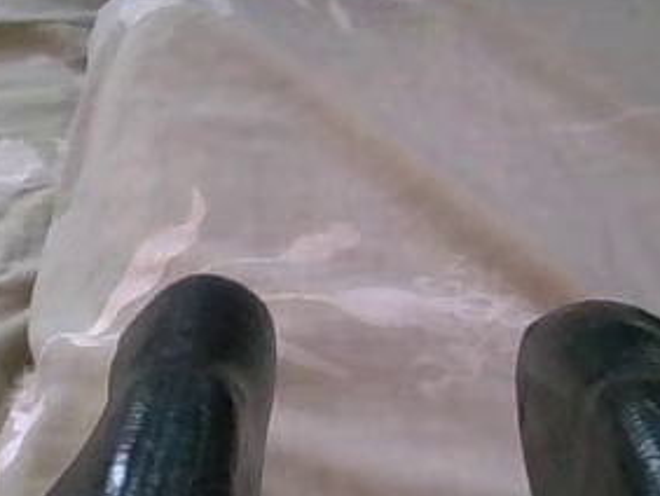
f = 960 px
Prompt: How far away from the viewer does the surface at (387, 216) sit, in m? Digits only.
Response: 0.339

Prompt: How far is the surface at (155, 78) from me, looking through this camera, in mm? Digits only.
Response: 416

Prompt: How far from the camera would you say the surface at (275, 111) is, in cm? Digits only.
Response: 38.9

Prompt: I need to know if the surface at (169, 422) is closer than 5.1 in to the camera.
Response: yes

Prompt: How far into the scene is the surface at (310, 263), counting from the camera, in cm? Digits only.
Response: 32.4

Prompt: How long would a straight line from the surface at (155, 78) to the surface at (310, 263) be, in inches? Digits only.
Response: 5.5

